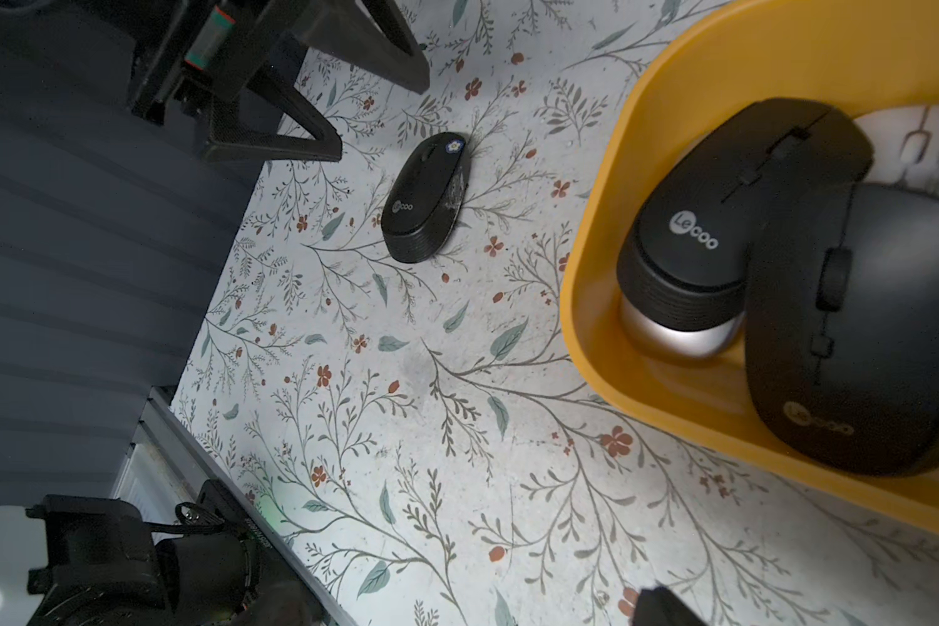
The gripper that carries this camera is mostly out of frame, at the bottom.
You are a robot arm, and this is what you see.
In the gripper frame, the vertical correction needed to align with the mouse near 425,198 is 2.1 in up.
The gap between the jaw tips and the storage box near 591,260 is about 5.8 in.
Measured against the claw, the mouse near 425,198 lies left.
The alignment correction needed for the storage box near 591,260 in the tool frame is 2.1 in right and 1.7 in up.
